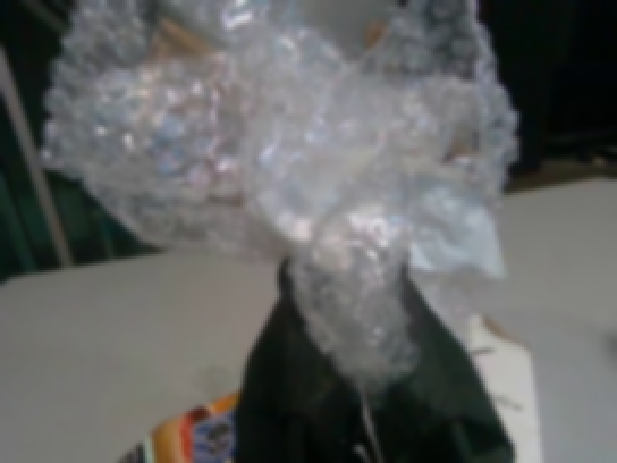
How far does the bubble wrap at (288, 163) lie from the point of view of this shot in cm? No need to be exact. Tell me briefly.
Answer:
8 cm.
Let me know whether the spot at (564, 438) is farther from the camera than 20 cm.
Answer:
Yes.
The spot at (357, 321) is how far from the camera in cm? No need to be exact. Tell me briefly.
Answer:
The spot at (357, 321) sits about 6 cm away.
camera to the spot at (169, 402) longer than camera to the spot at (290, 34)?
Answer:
Yes.
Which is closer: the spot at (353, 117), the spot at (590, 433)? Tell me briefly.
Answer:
The closer one is the spot at (353, 117).
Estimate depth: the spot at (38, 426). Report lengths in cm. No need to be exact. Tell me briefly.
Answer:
The spot at (38, 426) sits about 29 cm away.
